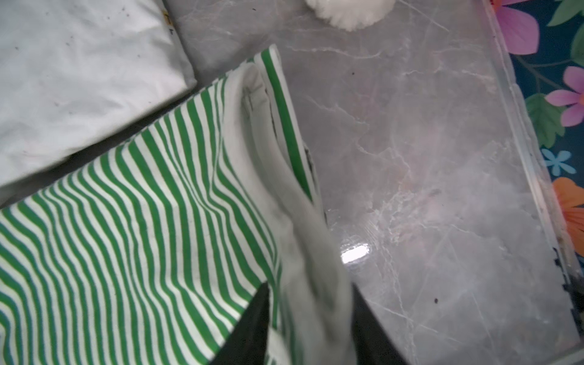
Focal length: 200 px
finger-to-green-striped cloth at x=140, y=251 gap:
0.13 m
